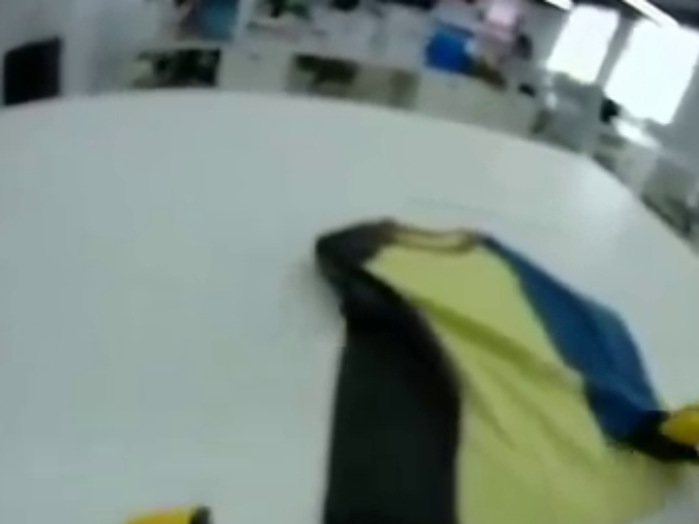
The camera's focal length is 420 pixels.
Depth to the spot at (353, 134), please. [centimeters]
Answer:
89.0 cm.
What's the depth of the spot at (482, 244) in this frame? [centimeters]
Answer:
56.5 cm.
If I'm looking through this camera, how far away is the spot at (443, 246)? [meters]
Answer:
0.536 m.
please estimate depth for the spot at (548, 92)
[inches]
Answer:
96.8 in.
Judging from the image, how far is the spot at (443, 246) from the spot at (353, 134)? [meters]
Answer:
0.451 m.
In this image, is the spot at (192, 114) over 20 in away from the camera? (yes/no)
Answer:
Yes.
